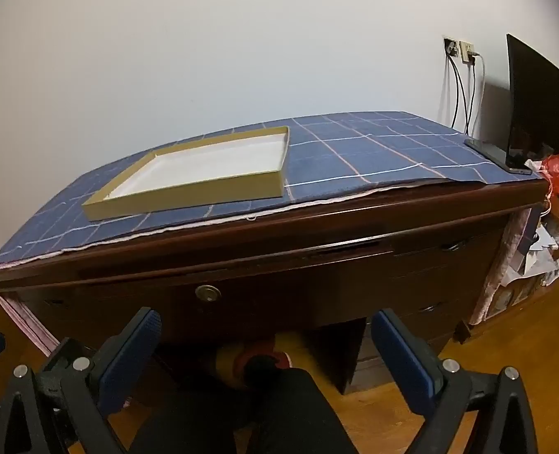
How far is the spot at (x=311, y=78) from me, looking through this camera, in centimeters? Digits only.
72.0
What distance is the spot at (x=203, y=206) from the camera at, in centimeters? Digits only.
29.0
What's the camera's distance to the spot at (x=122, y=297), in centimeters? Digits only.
27.9
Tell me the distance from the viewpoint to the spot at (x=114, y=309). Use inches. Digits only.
11.4
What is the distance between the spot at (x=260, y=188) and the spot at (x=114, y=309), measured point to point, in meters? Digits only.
0.264
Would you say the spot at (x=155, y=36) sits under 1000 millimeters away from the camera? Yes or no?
yes
